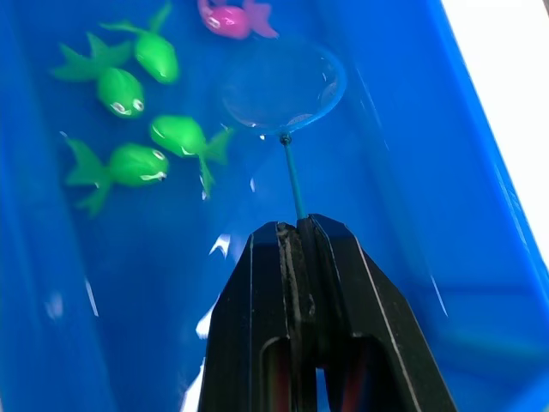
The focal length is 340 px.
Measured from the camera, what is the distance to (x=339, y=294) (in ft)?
0.202

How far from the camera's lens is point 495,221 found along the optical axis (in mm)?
156

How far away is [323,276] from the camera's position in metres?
0.069

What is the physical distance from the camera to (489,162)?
0.150m

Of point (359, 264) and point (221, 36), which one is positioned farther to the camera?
point (221, 36)

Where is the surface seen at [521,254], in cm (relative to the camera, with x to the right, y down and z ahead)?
(11.0, 2.3, 15.0)

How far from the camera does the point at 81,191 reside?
0.143m

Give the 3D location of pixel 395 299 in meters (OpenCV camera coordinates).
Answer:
(0.022, 0.018, 0.063)

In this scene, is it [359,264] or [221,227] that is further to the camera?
[221,227]

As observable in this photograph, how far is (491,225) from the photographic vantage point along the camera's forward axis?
15.8 centimetres

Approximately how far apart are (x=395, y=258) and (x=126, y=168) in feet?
0.498

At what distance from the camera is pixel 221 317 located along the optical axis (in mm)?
60

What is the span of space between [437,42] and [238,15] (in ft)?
0.333

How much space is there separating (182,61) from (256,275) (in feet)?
0.470

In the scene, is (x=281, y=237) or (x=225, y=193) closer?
(x=281, y=237)

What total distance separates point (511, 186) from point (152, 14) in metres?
0.190

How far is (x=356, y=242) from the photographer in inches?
2.86

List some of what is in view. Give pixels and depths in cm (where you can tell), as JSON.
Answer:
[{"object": "net", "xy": [282, 86]}, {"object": "tub", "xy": [480, 172], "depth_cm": 15.5}]
